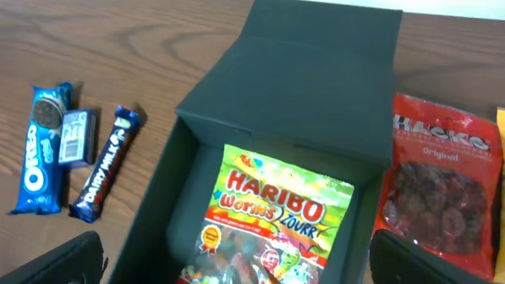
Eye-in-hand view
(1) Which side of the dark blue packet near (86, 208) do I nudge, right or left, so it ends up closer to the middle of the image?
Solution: left
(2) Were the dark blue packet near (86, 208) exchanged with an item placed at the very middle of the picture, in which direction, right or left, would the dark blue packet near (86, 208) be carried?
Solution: right
